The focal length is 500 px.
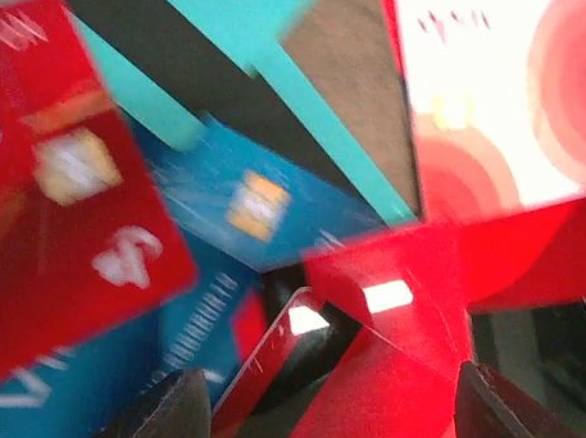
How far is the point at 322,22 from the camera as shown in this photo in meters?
0.101

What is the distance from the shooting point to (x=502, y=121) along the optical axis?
117 mm

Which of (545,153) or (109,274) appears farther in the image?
(545,153)

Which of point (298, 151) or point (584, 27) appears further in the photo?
point (584, 27)

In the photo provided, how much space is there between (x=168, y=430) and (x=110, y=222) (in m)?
0.036

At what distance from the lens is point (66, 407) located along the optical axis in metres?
0.091

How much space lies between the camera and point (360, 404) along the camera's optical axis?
109mm

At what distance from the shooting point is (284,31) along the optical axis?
0.323 ft

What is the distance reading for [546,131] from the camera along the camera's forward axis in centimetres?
12.1

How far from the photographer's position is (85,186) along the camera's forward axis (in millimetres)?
87

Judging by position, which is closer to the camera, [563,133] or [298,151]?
[298,151]

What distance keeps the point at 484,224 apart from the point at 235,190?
2.40 inches

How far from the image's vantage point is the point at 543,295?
0.418ft

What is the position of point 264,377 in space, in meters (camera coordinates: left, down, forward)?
(0.006, 0.032, 0.102)

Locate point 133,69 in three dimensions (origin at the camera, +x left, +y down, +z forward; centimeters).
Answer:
(2.7, -2.6, 8.8)

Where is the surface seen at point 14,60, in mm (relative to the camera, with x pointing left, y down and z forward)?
(43, -25, 81)

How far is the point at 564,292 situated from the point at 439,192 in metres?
0.050

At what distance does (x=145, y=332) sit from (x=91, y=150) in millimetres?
34

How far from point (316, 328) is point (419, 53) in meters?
0.064

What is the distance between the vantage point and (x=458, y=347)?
116mm

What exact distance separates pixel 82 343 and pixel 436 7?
9.9 centimetres
